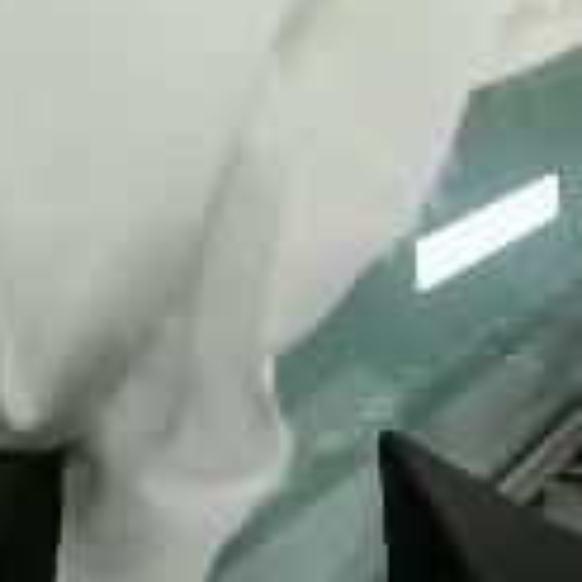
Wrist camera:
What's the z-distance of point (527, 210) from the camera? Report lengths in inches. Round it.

The depth is 21 in.

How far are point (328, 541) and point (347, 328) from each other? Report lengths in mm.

roughly 77 mm

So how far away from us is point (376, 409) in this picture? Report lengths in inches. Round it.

17 in.

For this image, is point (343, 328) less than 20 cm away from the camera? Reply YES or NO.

NO

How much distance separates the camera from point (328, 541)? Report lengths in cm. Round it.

Roughly 41 cm from the viewpoint.

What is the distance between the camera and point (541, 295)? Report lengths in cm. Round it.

Somewhere near 56 cm.

